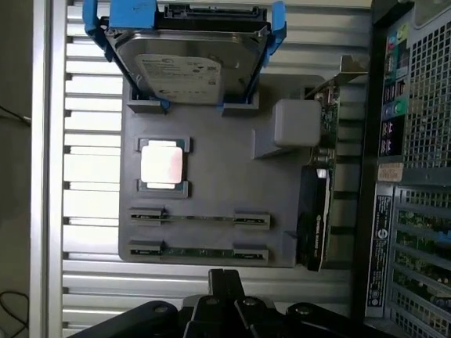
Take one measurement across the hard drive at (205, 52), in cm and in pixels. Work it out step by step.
Physical size ≈ 10.9 cm
Edges: (105, 51), (270, 54)
Size in the image = √((270 - 105)² + (54 - 51)²) = 165 px
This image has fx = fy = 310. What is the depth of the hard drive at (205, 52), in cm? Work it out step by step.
Distance from the camera = focal length · physical size / size in the image = 310 · 10.9 / 165 = 20.5 cm
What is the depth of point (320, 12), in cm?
32.9
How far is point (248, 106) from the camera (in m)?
0.290
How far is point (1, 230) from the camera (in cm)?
120.2
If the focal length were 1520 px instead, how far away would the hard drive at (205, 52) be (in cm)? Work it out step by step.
Distance from the camera = focal length · physical size / size in the image = 1520 · 10.9 / 165 = 100.4 cm
